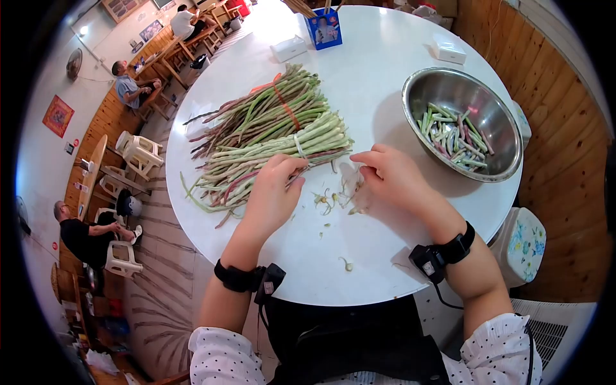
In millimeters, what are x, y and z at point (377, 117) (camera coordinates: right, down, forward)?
(127, -160, 401)

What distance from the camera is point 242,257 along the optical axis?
244 millimetres

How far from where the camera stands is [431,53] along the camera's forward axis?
0.438 m

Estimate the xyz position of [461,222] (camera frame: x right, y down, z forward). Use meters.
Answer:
(0.207, 0.047, 0.230)

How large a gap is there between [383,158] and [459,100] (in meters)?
0.246

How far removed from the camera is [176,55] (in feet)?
7.436

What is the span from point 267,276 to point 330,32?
26.43 inches

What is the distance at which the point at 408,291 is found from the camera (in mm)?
276

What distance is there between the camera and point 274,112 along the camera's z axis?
0.378 metres

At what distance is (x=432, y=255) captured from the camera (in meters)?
0.245

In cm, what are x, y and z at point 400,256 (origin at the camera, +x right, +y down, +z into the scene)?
(13.7, 11.2, 30.1)

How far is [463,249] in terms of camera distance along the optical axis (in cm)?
21.9

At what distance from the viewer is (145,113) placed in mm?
2232

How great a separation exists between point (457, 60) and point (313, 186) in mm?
608

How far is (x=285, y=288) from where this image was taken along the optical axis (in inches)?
12.71
